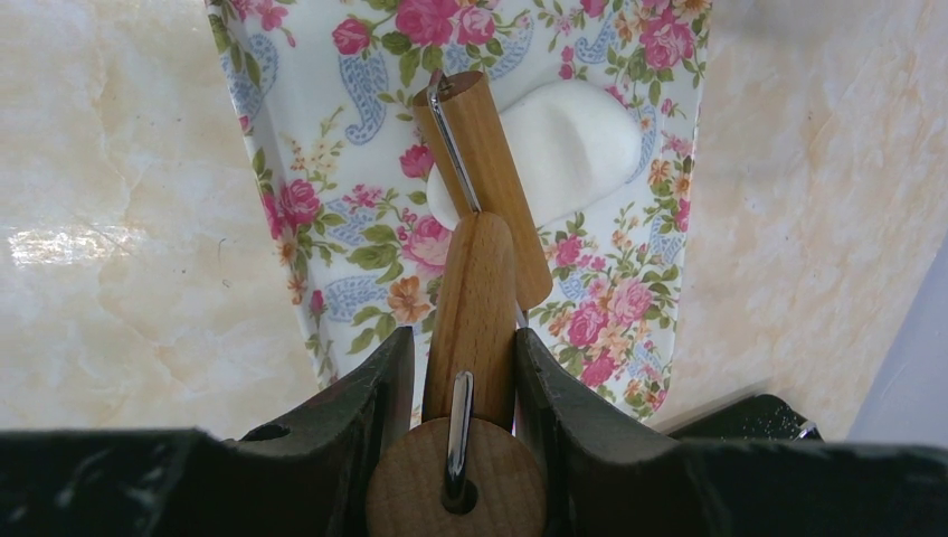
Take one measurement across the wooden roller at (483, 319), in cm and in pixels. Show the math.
True size ≈ 2.2 cm
Opposite edges: (437, 315), (514, 323)
Size in the image = √((514 - 437)² + (323 - 315)²) = 77 px
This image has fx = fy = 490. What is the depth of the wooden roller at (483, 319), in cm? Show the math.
Depth = focal length · true size / size in the image = 490 · 2.2 / 77 = 14.0 cm
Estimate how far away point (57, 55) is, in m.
0.150
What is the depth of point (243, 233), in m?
0.193
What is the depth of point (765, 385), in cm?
42.0
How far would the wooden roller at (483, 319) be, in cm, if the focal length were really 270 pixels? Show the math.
Depth = focal length · true size / size in the image = 270 · 2.2 / 77 = 7.7 cm
